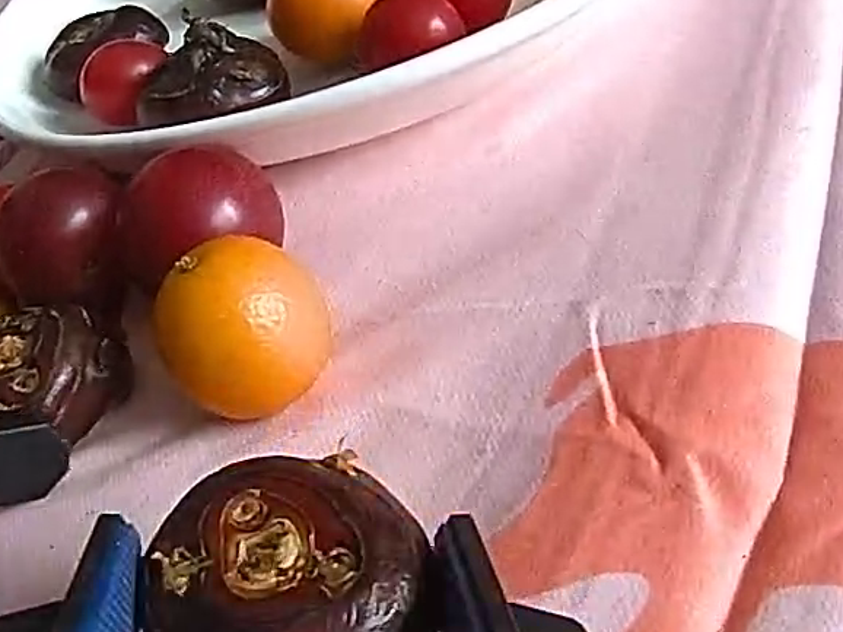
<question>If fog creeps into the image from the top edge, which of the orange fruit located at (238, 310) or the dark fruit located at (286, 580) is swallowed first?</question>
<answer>The orange fruit</answer>
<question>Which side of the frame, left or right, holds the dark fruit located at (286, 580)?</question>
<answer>Left</answer>
